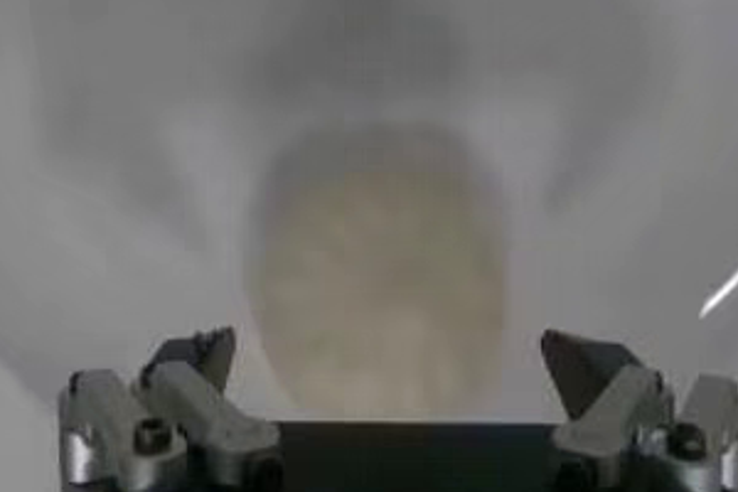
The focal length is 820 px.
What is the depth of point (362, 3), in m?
0.27
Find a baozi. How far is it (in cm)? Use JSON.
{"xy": [375, 264], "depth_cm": 26.9}
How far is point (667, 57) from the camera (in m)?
0.29
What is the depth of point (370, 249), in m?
0.27
